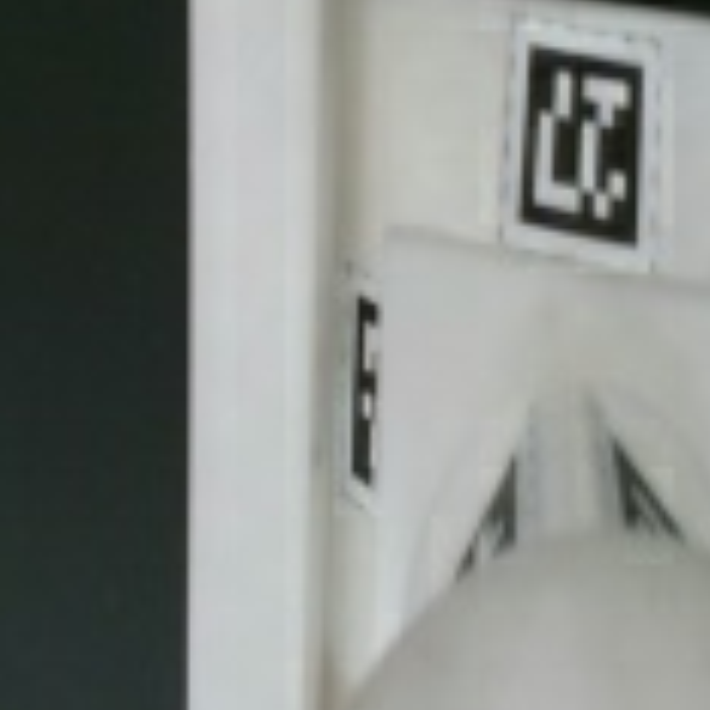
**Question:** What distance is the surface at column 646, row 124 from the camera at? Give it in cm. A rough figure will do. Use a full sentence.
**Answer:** In camera coordinates, the surface at column 646, row 124 has a depth of 16cm.

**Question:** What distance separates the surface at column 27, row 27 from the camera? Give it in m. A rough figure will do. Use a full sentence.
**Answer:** From the viewpoint of this photo, the surface at column 27, row 27 is 0.19m away.

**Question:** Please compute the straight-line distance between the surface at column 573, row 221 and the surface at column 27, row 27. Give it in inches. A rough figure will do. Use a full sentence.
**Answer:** The distance separating the surface at column 573, row 221 and the surface at column 27, row 27 is roughly 4in.

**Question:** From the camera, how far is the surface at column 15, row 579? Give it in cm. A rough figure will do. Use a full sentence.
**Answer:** Along the camera's viewing axis, the surface at column 15, row 579 is 21cm out.

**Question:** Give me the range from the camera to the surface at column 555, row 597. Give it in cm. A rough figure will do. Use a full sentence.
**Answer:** From the viewpoint of this photo, the surface at column 555, row 597 is 7cm away.

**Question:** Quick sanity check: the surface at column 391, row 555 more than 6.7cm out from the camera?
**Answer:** yes

